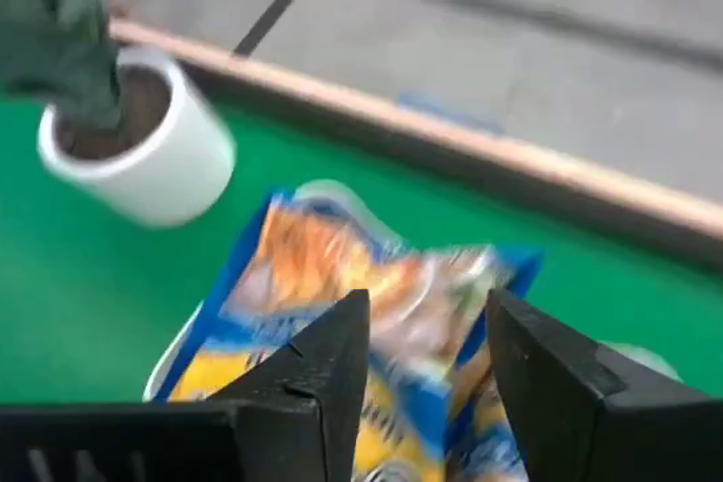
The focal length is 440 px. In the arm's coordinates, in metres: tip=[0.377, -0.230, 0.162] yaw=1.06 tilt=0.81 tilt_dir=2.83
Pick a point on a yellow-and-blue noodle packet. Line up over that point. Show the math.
Yellow-and-blue noodle packet: pixel (316, 249)
Going straight down, the gripper lands at: (460, 365)
Error right in the image ≈ -0.068 m
Error up in the image ≈ 0.057 m
Image right, in the arm's axes = (cos(yaw), sin(yaw)) = (cos(1.06), sin(1.06)) = (0.489, 0.872)
Image up, in the arm's axes = (-sin(yaw), cos(yaw)) = (-0.872, 0.489)
Move = error right · image right + error up · image up = -0.068 · (0.489, 0.872) + 0.057 · (-0.872, 0.489) = (-0.083, -0.031) m
Target = tip + move = (0.377, -0.230) + (-0.083, -0.031) = (0.294, -0.261) m
Length of the move = √((-0.083)² + (-0.031)²) = 0.089 m
Lined up before the move (within 0.02 m)? 0.089 ≥ 0.02, so no
